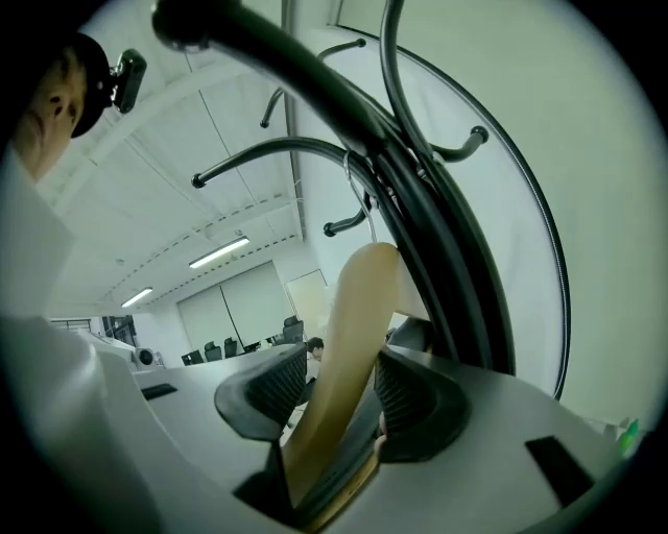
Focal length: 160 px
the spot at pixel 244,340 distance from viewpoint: 347 centimeters.
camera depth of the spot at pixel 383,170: 11 centimeters.
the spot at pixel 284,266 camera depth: 382 centimeters.
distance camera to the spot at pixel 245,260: 370 centimeters.
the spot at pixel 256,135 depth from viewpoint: 118 centimeters.
